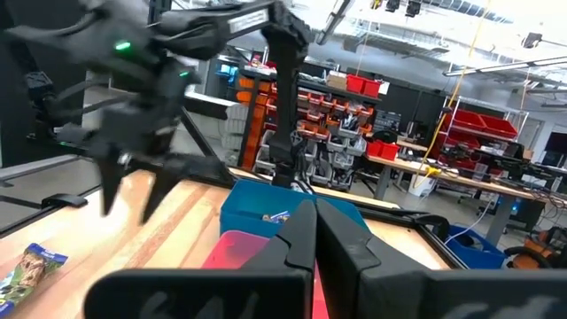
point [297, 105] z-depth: 26in.
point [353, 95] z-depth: 87in.
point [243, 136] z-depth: 106in.
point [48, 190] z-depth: 82in.
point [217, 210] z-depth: 23in.
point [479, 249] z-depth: 94in.
